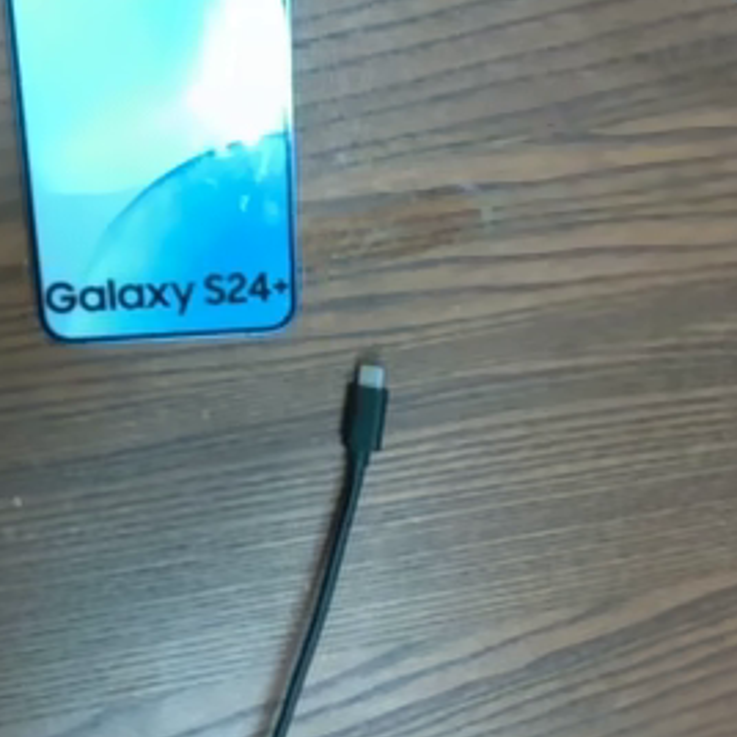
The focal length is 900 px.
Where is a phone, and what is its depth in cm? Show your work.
Location: (149, 114)
Endpoints: (20, 127), (292, 112)
Apparent size = sqrt((292 - 20)^2 + (127 - 112)^2) = 272 px
Actual size: about 7.5 cm
Distance = focal length * actual size / apparent size = 900 * 7.5 / 272 = 24.8 cm
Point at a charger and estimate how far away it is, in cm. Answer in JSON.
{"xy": [336, 529], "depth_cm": 29.7}
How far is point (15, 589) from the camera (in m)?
0.29
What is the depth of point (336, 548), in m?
0.30
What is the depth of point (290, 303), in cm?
26.5
